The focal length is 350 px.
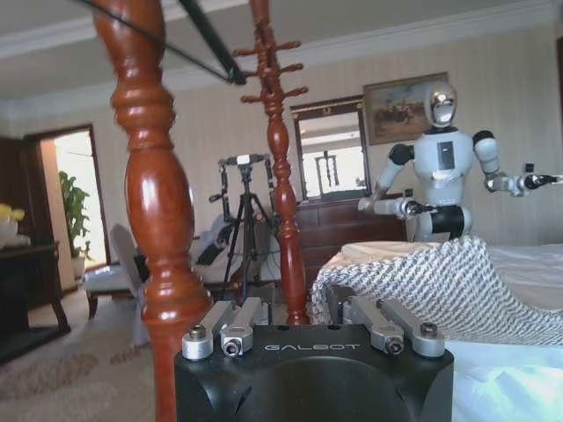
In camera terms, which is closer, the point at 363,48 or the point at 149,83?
the point at 149,83

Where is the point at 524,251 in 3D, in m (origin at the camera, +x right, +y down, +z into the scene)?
(1.030, 0.151, 1.463)

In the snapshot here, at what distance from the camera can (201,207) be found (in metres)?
3.884

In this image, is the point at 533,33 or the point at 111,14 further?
the point at 533,33

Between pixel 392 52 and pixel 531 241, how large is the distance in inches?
90.43

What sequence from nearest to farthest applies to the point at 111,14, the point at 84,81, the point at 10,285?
the point at 111,14 < the point at 10,285 < the point at 84,81

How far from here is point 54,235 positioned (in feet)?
14.458

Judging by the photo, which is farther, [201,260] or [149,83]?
[201,260]

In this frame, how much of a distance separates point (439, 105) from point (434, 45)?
215.9cm

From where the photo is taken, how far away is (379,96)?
11.380ft

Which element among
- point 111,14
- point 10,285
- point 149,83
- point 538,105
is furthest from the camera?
point 538,105

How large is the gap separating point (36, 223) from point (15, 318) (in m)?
1.633

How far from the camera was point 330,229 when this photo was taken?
3.224 meters

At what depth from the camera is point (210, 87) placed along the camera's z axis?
3.771 m

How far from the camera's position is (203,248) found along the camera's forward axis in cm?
365.4

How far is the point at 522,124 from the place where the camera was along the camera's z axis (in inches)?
129.21

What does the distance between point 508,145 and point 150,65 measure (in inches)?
148.12

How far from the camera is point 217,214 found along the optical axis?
385.5cm

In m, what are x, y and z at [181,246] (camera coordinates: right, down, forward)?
(-0.124, 0.038, 0.422)

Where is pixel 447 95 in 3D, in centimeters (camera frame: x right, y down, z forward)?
(79.7, -58.4, 166.9)

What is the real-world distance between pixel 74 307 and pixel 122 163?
170.2cm

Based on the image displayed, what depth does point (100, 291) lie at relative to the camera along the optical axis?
3.298 meters

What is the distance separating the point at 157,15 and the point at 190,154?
3591 millimetres
